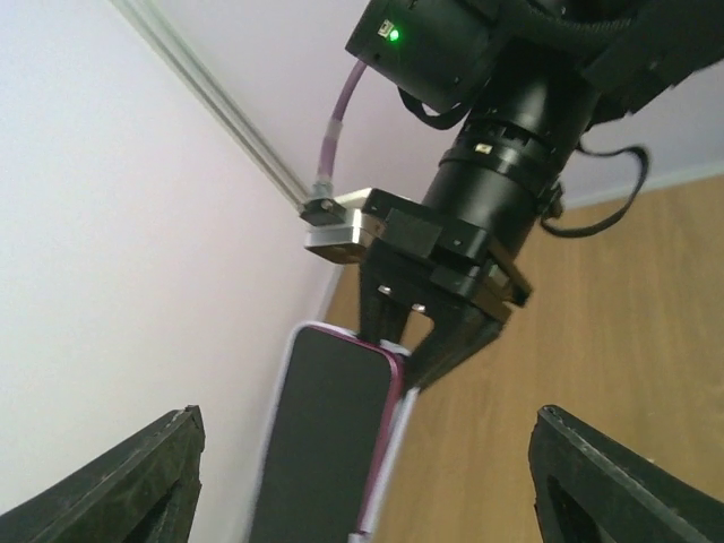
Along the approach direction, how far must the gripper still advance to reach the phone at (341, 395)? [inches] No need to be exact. 4 inches.
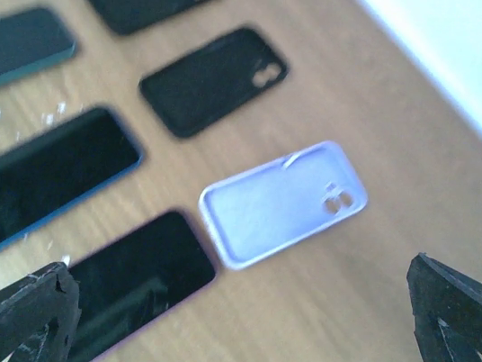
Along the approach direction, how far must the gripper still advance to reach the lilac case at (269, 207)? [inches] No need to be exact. 8 inches.
